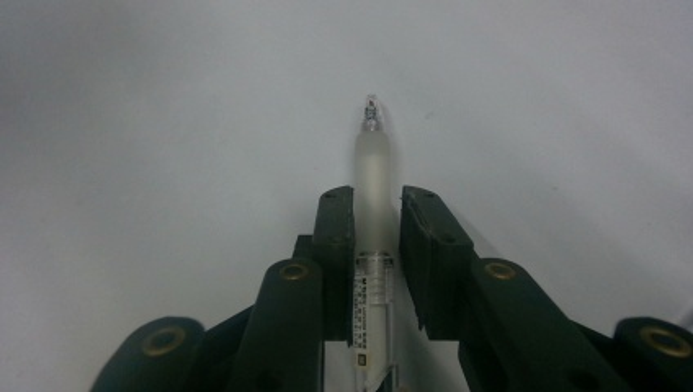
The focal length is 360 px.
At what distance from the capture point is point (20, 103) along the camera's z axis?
13.6 centimetres

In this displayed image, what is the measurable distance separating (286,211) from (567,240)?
8.4 centimetres

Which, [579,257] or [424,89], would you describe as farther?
[424,89]

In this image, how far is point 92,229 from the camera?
0.387 feet

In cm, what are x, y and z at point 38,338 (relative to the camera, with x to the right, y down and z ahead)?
(-9.5, 4.4, 10.9)

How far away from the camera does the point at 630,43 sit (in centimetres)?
11.9

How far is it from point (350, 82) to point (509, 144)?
5.7 cm

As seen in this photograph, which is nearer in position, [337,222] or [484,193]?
[337,222]

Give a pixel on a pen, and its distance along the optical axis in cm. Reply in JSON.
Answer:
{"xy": [375, 164], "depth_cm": 9.4}

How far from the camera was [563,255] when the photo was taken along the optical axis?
10.1 cm

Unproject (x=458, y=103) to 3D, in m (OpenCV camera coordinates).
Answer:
(0.038, -0.031, 0.119)

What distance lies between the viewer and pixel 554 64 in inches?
4.70

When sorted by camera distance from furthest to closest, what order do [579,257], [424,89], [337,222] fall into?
[424,89] → [579,257] → [337,222]

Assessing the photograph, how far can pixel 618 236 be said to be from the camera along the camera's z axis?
10.1 centimetres

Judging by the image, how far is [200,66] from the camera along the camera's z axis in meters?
0.13

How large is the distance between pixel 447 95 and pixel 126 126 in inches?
4.53

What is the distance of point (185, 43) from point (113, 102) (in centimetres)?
3.5

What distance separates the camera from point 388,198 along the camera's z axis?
0.09 m
